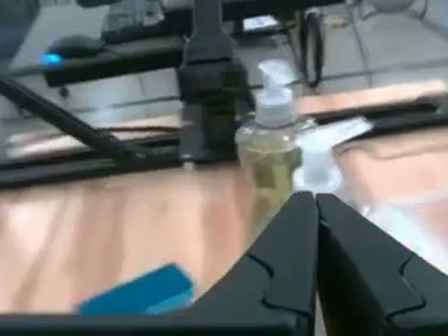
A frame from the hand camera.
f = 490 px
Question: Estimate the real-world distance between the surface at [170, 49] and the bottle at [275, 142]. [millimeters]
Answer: Somewhere around 451 millimeters.

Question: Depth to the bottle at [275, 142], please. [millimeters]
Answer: Estimated at 346 millimeters.

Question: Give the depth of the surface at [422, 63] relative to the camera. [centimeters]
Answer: Estimated at 311.6 centimeters.

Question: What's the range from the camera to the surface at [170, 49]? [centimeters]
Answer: That's 74.9 centimeters.

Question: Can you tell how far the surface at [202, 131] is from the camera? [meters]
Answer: The surface at [202, 131] sits about 0.722 meters away.

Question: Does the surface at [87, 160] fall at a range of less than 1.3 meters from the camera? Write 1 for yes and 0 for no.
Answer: 1

